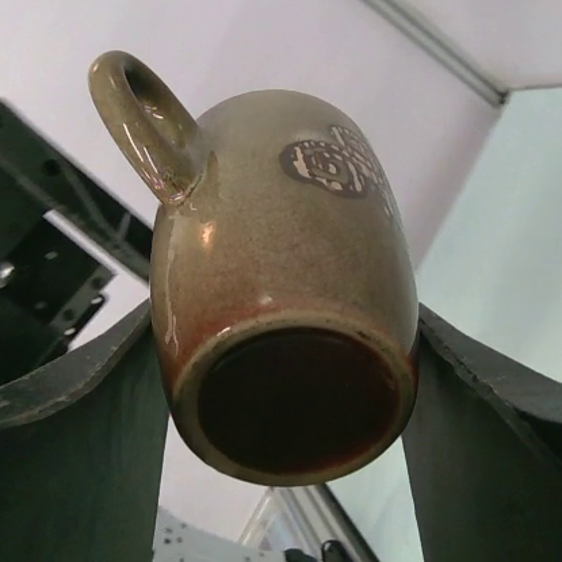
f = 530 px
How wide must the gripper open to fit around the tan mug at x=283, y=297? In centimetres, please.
5.3
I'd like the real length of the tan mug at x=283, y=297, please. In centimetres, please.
8.9
